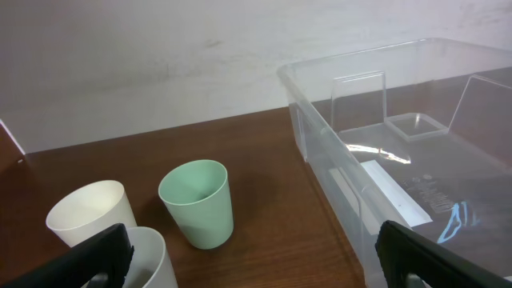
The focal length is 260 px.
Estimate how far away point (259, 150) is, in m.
0.485
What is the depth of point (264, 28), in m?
0.549
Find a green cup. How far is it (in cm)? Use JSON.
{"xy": [194, 186], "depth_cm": 33.0}
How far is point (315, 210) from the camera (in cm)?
33.6
